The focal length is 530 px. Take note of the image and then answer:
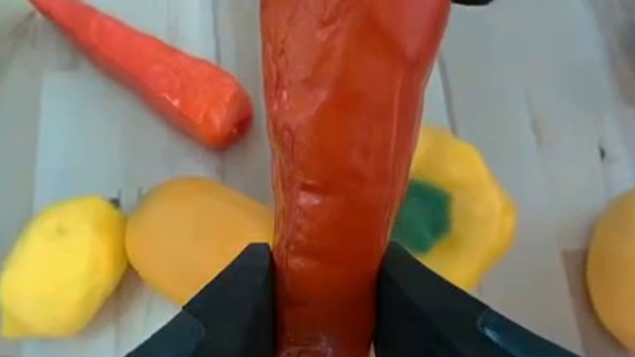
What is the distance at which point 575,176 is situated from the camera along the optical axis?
280mm

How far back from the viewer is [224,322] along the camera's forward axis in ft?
0.231

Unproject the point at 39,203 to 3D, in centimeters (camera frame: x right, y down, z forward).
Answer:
(-14.1, 1.3, 25.6)

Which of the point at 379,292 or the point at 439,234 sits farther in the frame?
the point at 439,234

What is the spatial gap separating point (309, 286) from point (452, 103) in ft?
0.713

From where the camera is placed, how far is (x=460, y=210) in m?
0.192

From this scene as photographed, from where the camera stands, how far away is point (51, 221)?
21.2 cm

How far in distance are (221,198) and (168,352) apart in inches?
6.12

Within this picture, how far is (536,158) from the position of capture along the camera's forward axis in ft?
0.926

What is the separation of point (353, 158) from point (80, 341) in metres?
0.206

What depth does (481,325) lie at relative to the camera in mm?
72

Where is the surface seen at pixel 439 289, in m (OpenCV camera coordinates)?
(0.019, 0.017, 0.084)

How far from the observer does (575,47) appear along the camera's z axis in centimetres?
30.4

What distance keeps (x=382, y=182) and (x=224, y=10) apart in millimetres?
237

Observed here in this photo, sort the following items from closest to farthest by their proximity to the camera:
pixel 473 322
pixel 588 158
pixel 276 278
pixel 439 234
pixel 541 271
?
pixel 473 322 < pixel 276 278 < pixel 439 234 < pixel 541 271 < pixel 588 158

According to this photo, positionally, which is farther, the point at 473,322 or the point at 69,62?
the point at 69,62

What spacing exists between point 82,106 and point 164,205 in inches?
4.04

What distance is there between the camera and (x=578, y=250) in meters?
0.268

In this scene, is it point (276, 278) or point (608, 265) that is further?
point (608, 265)

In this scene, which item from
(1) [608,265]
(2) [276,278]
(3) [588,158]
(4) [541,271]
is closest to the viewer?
(2) [276,278]

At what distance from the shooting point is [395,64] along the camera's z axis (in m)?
0.086

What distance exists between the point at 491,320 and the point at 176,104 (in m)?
0.206

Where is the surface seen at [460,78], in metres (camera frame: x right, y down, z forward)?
(0.077, -0.054, 0.294)
